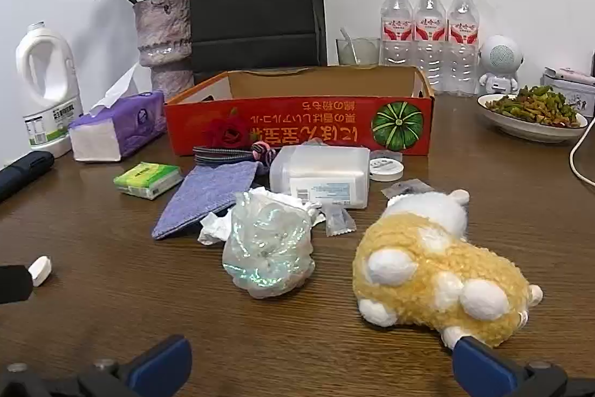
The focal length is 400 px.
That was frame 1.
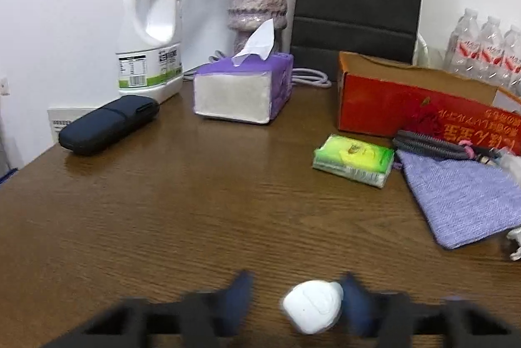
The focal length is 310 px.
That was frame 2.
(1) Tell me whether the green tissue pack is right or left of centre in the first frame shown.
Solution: left
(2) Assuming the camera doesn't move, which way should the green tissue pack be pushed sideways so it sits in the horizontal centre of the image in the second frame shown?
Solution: left
